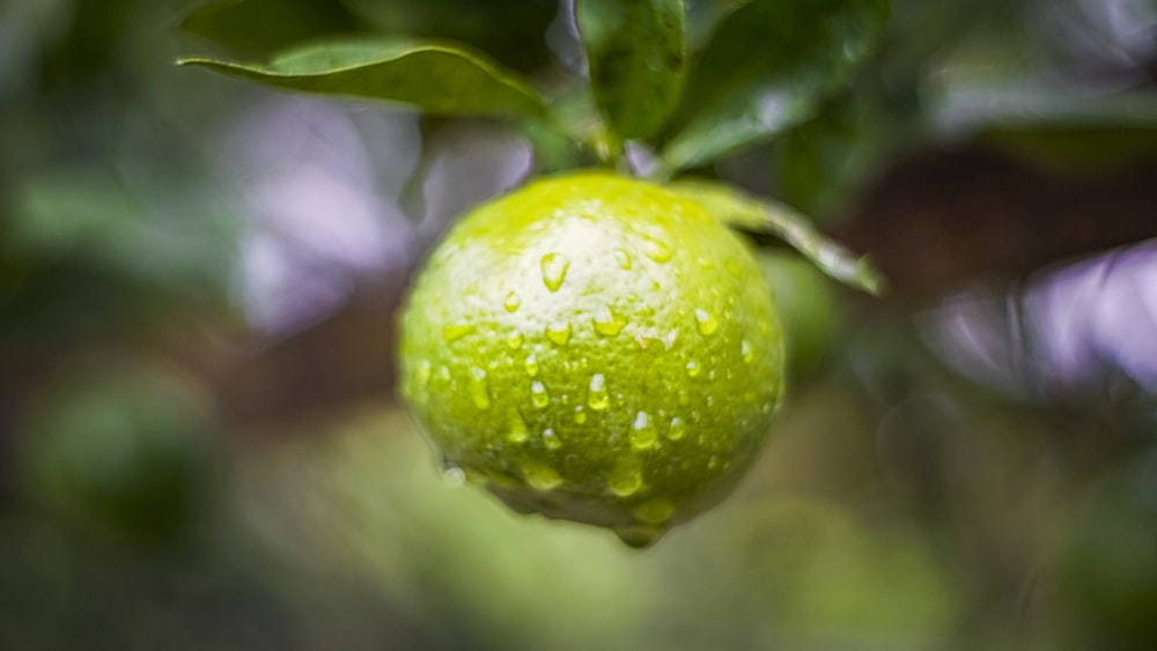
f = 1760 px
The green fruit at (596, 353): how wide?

5.1 cm

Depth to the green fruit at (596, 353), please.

23.1 cm

